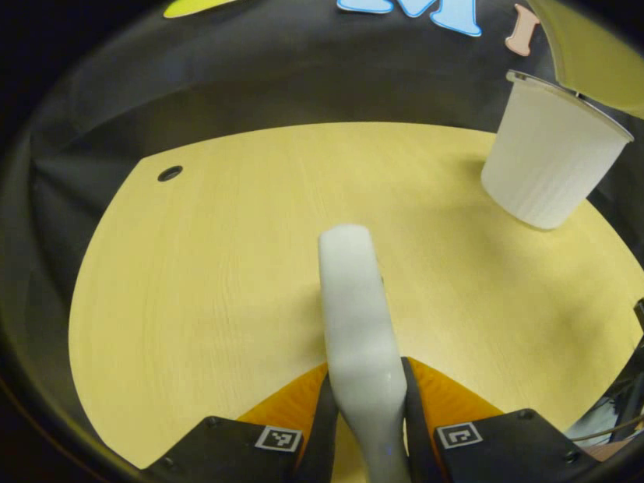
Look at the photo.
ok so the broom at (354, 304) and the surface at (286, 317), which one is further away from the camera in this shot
The surface at (286, 317).
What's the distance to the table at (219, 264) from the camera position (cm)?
30.4 cm.
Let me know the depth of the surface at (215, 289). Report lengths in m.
0.279 m.
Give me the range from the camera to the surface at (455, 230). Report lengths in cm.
33.1 cm.
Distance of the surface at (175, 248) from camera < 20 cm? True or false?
False.
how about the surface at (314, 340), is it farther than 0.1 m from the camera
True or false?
True.
